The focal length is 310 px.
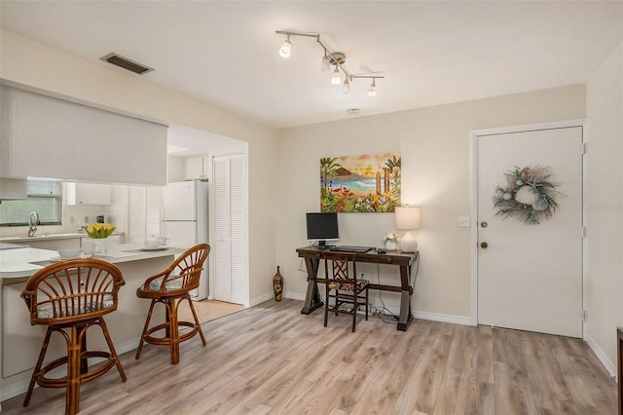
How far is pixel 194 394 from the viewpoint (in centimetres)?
224

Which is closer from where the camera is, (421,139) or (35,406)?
(35,406)

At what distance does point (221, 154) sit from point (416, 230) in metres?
2.88

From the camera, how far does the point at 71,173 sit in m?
2.61

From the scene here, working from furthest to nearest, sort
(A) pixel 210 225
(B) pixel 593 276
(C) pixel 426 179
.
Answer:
(A) pixel 210 225 → (C) pixel 426 179 → (B) pixel 593 276

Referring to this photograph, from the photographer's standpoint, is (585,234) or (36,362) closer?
(36,362)

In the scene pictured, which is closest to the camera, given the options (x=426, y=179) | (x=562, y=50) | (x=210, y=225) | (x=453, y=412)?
(x=453, y=412)

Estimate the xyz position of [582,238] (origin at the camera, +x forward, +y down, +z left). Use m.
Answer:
(3.09, 0.30, -2.67)

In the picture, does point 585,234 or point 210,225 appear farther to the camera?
point 210,225

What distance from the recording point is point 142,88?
2951mm

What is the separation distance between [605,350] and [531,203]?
1.41m

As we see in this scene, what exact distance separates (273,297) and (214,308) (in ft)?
2.82

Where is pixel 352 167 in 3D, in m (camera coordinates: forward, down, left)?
(4.20, -0.54, -0.56)

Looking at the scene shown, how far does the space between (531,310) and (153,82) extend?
4.46m

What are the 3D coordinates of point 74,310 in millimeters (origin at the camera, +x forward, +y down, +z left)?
(2098, 688, 1587)

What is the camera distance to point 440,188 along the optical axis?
370 centimetres

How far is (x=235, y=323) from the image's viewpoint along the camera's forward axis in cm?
365

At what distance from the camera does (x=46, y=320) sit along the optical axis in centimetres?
200

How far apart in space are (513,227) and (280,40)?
2.99 meters

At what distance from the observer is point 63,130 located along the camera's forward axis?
2.56m

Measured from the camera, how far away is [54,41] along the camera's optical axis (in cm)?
227

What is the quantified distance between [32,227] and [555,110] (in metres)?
6.89

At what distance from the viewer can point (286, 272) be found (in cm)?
473
